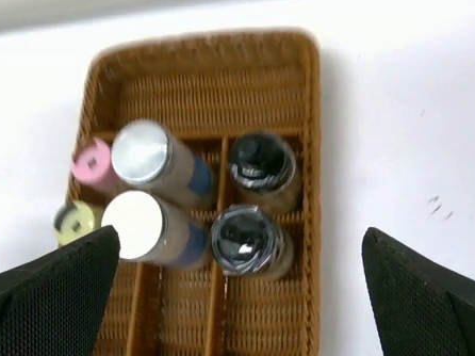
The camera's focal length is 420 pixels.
What's the depth of the divided wicker tray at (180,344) in this frame (inches)?

18.4 inches

Q: lateral offset of the divided wicker tray from the end effector's fingertips. Give it in inches.

left 3.1 inches

